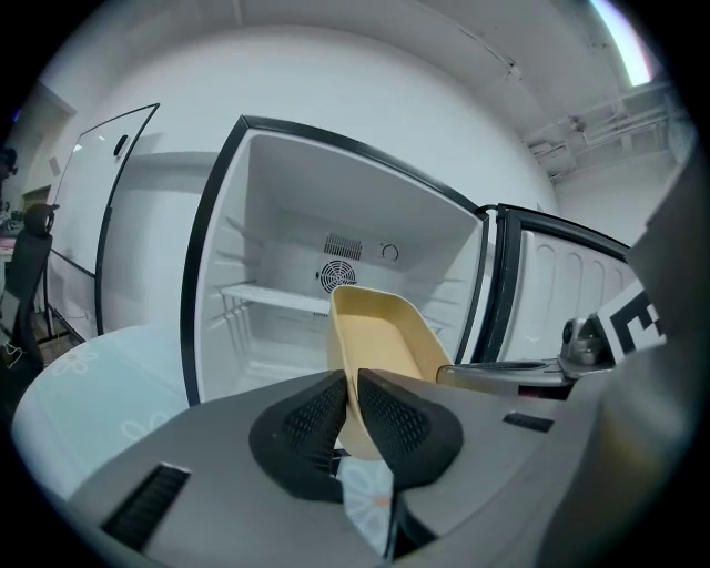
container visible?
yep

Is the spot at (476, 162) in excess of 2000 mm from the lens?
nope

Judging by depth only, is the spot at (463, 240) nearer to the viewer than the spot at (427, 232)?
yep

